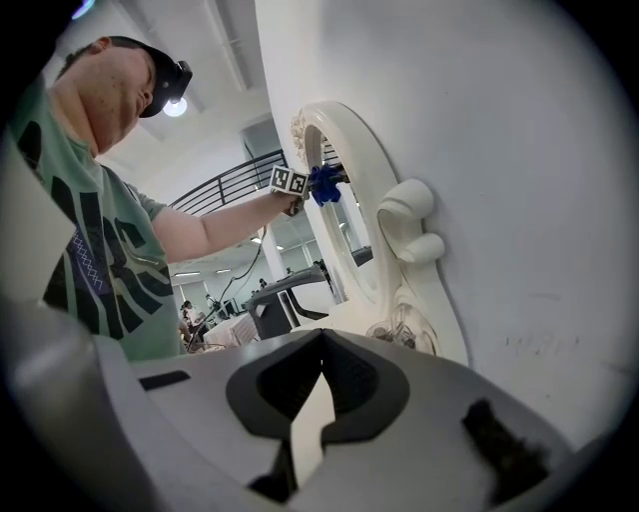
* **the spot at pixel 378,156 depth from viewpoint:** 17 centimetres
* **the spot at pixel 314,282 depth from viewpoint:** 118 centimetres
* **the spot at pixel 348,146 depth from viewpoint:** 18 centimetres
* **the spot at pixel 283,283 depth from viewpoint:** 115 centimetres
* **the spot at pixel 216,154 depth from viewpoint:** 301 centimetres
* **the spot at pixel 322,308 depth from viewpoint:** 117 centimetres
